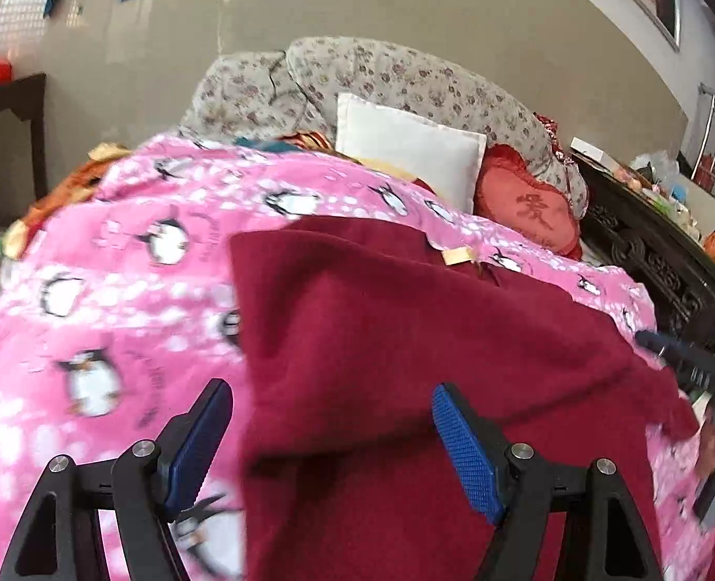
Q: In this picture, how far from the camera is the spot at (x=326, y=111)?
A) 74.1 centimeters
B) 50.2 centimeters
A: A
Q: How far back from the lens is the spot at (x=471, y=176)?
A) 32.6 centimeters
B) 77.7 centimeters
C) 50.4 centimeters
A: B
Q: how far away is the spot at (x=322, y=572) from the camera in this shot
A) 10.9 centimeters
B) 48.3 centimeters
C) 23.0 centimeters
A: A
